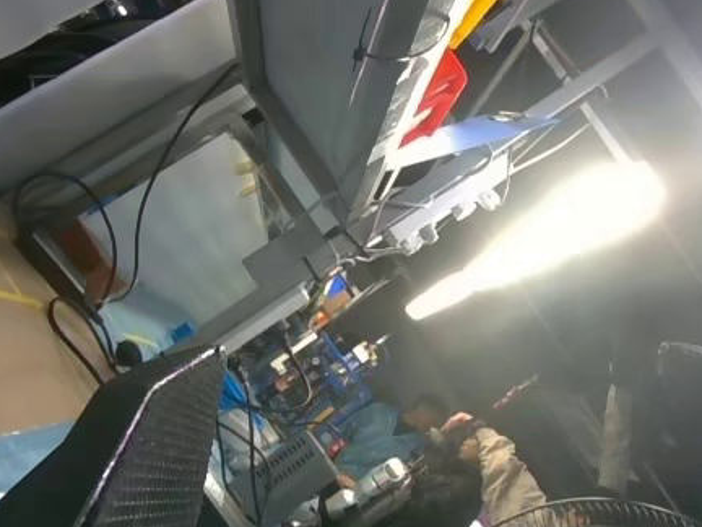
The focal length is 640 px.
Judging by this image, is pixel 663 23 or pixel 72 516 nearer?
pixel 72 516

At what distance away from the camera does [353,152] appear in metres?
0.697

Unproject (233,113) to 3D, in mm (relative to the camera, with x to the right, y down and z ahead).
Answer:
(-191, -242, 1058)

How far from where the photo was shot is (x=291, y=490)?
3.499ft

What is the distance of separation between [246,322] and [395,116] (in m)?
0.442

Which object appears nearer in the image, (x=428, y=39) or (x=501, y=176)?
(x=428, y=39)

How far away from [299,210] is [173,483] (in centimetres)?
100.9

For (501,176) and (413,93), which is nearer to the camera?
(413,93)

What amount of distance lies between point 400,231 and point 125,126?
444 mm

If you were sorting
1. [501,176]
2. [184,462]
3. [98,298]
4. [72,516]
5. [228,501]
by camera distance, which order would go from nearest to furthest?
[72,516]
[184,462]
[228,501]
[98,298]
[501,176]

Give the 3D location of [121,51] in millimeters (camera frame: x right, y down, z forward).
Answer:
(-283, -261, 808)

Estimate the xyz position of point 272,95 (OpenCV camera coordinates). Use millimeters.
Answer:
(-112, -238, 927)

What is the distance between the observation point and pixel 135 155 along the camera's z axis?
3.194 ft

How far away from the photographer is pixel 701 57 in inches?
41.37

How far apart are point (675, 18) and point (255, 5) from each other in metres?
0.749

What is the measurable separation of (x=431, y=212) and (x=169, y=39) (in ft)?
1.537

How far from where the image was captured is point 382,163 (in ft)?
2.356

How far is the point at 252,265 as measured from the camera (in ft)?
3.201

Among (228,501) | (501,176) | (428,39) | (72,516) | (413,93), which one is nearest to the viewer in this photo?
(72,516)

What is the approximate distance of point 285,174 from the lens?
3.547 ft

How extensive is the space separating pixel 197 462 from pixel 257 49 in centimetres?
80.4

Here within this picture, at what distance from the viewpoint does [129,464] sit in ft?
0.224

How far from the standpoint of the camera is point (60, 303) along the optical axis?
0.817 metres
